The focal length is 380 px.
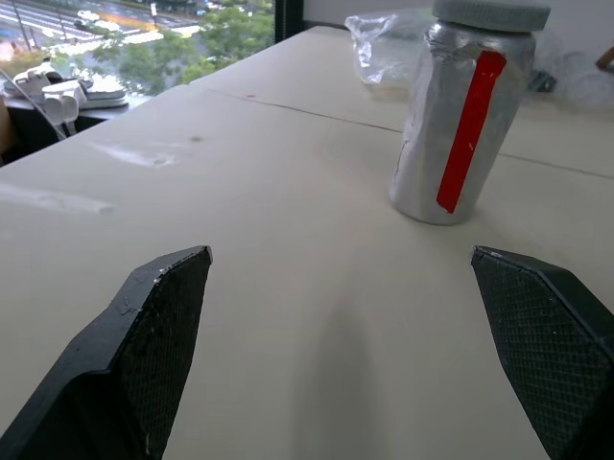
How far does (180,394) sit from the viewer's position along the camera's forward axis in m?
0.078

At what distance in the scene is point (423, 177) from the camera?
19.7 centimetres

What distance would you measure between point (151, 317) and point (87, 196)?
167 millimetres

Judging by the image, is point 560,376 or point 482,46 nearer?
point 560,376

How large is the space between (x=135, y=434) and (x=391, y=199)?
0.183m

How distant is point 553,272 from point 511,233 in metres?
0.142

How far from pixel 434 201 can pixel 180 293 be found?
0.510 ft

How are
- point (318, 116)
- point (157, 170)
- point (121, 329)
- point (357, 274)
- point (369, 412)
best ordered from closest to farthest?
point (121, 329)
point (369, 412)
point (357, 274)
point (157, 170)
point (318, 116)

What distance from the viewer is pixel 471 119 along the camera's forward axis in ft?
0.570

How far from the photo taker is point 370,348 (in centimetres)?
13.6

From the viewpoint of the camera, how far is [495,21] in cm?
15.4

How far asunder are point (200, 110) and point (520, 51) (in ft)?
0.814

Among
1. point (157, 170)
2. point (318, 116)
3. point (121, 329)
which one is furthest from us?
point (318, 116)

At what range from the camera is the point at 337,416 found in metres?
0.115

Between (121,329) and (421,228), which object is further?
(421,228)

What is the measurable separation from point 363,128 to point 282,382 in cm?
24.3

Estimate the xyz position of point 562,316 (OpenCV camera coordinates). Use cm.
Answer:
(4.6, 1.6, 6.7)

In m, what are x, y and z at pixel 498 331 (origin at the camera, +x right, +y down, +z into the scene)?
(0.044, 0.023, 0.086)

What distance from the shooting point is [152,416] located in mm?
64

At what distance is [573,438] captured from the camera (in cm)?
6.1

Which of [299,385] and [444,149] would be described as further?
[444,149]

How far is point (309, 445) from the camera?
10.6 centimetres

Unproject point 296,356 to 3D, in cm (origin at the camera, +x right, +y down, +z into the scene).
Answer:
(-0.3, 4.3, 13.0)
